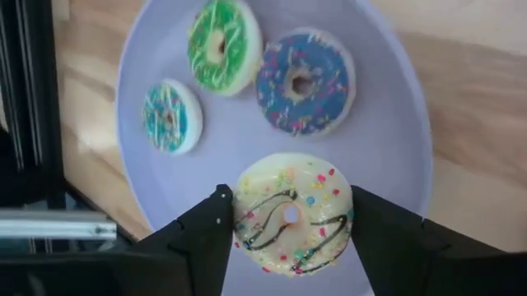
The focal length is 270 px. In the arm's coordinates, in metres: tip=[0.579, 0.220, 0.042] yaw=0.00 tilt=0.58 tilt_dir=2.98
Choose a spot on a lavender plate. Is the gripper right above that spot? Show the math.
Lavender plate: at (377, 147)
Where the gripper would land: (289, 195)
Gap right in the picture: about 0.026 m
Gap up in the picture: about 0.017 m
Picture right, in the arm's axes = (cos(yaw), sin(yaw)) = (cos(0.00), sin(0.00)) = (1.000, 0.000)
Picture up, in the arm's axes = (-sin(yaw), cos(yaw)) = (0.000, 1.000)
Move = gap right * picture right + gap up * picture up = 0.026 * (1.000, 0.000) + 0.017 * (0.000, 1.000) = (0.026, 0.017) m
Goal = tip + move = (0.579, 0.220) + (0.026, 0.017) = (0.605, 0.237) m
Length of the move = sqrt(0.026^2 + 0.017^2) = 0.031 m
Lined up (within 0.02 m)? 0.031 >= 0.02, so no
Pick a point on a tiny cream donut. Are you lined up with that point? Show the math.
Tiny cream donut: at (293, 201)
Where the gripper would land: (289, 195)
Gap right in the picture: about 0.009 m
Gap up in the picture: about 0.006 m (as if seen from straight overhead; perspective puts the point's pixel below the landing spot)
Picture right, in the arm's axes = (cos(yaw), sin(yaw)) = (cos(0.00), sin(0.00)) = (1.000, 0.000)
Picture up, in the arm's axes = (-sin(yaw), cos(yaw)) = (0.000, 1.000)
Move = gap right * picture right + gap up * picture up = 0.009 * (1.000, 0.000) + 0.006 * (0.000, 1.000) = (0.009, 0.006) m
Goal = tip + move = (0.579, 0.220) + (0.009, 0.006) = (0.588, 0.226) m
Length of the move = sqrt(0.009^2 + 0.006^2) = 0.011 m
Lined up (within 0.02 m)? 0.011 < 0.02, so yes
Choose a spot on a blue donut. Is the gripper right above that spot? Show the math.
Blue donut: at (305, 58)
Where the gripper would land: (289, 195)
Gap right in the picture: about -0.007 m (as if seen from straight overhead; perspective puts the point's pixel right of the landing spot)
Gap up in the picture: about 0.055 m
Picture right, in the arm's axes = (cos(yaw), sin(yaw)) = (cos(0.00), sin(0.00)) = (1.000, 0.000)
Picture up, in the arm's axes = (-sin(yaw), cos(yaw)) = (0.000, 1.000)
Move = gap right * picture right + gap up * picture up = -0.007 * (1.000, 0.000) + 0.055 * (0.000, 1.000) = (-0.007, 0.055) m
Goal = tip + move = (0.579, 0.220) + (-0.007, 0.055) = (0.572, 0.275) m
Length of the move = sqrt((-0.007)^2 + 0.055^2) = 0.055 m
Lined up (within 0.02 m)? 0.055 >= 0.02, so no
